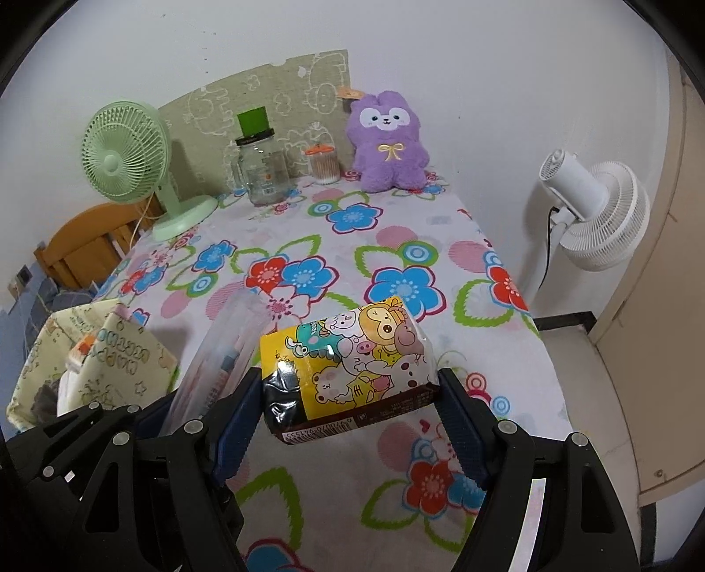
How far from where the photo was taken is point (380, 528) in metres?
0.13

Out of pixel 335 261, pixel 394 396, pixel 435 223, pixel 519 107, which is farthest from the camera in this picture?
pixel 519 107

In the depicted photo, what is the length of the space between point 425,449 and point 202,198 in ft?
2.10

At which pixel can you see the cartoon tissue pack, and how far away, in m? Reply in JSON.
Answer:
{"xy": [353, 368], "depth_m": 0.107}

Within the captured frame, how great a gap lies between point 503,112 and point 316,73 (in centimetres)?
41.6

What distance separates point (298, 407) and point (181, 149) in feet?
2.27

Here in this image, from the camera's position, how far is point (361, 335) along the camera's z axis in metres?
0.12

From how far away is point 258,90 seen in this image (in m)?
0.42

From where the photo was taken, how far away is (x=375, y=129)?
0.40 metres

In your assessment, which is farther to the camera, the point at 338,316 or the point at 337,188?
the point at 337,188

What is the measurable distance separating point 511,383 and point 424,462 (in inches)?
3.72

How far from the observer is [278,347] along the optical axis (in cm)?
11.4

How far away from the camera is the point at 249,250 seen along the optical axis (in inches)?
14.46

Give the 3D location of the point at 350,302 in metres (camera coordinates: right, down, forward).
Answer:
(0.000, 0.001, 0.269)

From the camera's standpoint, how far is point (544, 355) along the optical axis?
0.635 feet

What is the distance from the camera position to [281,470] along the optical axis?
0.532ft

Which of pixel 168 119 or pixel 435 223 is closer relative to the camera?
pixel 435 223

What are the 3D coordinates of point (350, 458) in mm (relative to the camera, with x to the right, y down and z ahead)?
(0, 108, 165)
